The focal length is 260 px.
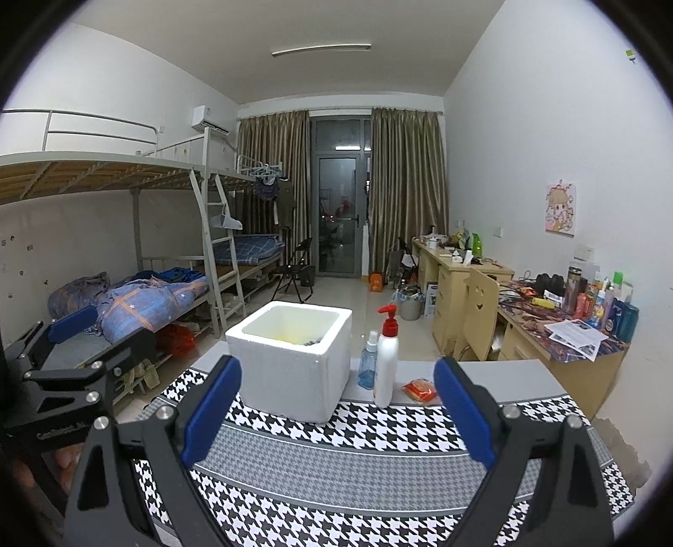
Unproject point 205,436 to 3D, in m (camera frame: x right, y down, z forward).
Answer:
(-0.047, 0.054, 0.072)

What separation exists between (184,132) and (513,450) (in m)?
3.676

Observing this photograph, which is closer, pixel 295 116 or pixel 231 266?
pixel 231 266

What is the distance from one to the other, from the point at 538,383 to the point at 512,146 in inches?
77.86

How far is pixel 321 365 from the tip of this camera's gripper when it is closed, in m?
0.238

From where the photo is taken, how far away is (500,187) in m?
1.847

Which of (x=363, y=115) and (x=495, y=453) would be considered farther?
(x=363, y=115)

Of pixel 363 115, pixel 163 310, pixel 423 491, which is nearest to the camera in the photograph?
pixel 423 491

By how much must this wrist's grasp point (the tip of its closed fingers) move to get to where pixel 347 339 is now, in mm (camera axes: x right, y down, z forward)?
(19, 64, 352)

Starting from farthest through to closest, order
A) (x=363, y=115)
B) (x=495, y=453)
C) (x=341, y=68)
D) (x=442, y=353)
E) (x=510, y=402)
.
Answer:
(x=363, y=115) → (x=341, y=68) → (x=442, y=353) → (x=510, y=402) → (x=495, y=453)

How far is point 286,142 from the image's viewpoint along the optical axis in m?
3.526

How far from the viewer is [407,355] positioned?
1.983 meters

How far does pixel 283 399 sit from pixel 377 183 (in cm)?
368.2

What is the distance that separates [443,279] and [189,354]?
2170 millimetres

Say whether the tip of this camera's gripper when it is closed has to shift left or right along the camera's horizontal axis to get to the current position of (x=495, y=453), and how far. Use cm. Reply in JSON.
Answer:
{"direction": "right", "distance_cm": 5.0}

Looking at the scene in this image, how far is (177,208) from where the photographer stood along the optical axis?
2621 mm

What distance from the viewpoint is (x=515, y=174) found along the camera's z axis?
1541 mm

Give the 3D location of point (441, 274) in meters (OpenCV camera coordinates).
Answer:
(0.876, -0.101, 2.041)

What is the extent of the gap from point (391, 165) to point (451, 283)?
2451mm

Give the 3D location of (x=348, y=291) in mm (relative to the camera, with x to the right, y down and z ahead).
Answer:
(166, 71, 3554)

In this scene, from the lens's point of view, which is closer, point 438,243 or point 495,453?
point 495,453

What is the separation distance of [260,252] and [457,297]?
8.170 ft

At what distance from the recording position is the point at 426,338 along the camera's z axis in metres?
2.258

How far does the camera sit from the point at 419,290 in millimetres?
2631

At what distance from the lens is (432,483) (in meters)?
0.274

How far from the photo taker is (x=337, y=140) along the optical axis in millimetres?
3638

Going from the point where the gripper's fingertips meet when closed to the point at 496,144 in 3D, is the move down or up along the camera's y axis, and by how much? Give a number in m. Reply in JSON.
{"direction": "up", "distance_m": 1.337}
